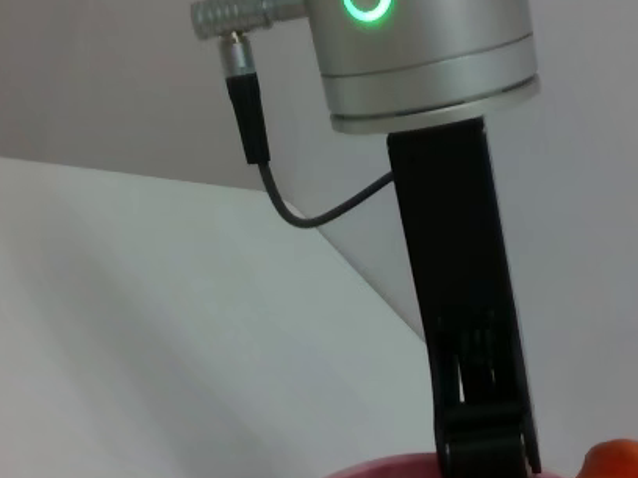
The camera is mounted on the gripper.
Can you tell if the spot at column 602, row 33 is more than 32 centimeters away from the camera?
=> Yes.
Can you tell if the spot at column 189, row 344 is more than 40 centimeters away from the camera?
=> Yes.
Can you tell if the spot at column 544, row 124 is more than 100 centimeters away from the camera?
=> No.
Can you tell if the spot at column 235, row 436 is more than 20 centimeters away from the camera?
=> Yes.
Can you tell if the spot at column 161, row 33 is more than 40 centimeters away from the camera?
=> Yes.
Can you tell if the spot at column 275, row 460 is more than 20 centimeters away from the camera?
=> Yes.
